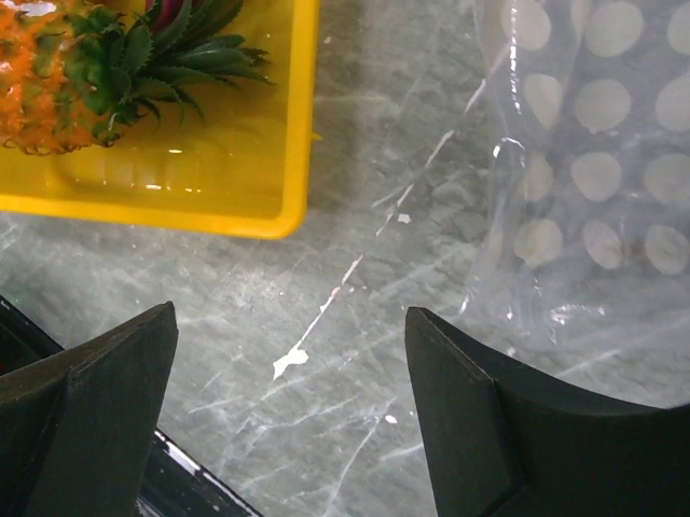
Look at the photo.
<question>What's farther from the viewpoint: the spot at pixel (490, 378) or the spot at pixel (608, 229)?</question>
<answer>spot at pixel (608, 229)</answer>
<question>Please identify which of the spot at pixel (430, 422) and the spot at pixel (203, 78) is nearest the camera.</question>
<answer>spot at pixel (430, 422)</answer>
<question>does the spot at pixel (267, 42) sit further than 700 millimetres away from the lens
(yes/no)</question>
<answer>no</answer>
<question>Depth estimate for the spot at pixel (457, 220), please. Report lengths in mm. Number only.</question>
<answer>309</answer>
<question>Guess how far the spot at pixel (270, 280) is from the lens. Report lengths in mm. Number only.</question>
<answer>338</answer>
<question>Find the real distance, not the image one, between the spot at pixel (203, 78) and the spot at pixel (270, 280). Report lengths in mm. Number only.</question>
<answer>143</answer>
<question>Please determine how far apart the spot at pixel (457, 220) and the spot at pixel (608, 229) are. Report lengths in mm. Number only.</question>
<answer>88</answer>
